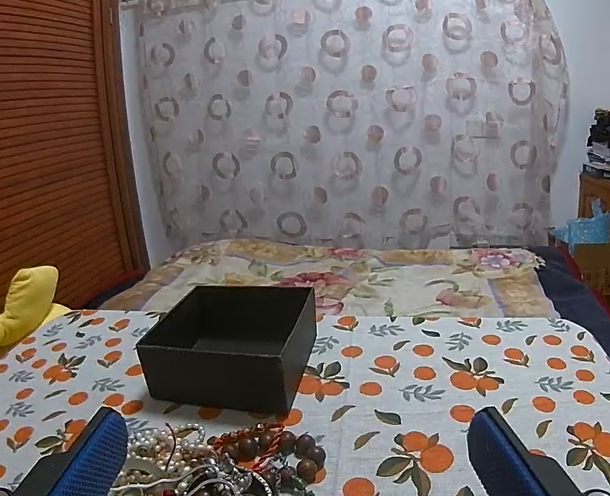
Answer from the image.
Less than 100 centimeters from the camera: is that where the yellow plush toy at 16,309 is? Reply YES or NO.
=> YES
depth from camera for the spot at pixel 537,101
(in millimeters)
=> 1840 millimeters
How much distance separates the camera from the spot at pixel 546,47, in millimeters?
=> 1753 millimeters
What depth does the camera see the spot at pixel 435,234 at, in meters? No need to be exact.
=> 2.18 meters
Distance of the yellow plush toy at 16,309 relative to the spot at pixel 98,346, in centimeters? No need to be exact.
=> 30 centimeters
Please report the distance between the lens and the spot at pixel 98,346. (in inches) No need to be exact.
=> 17 inches
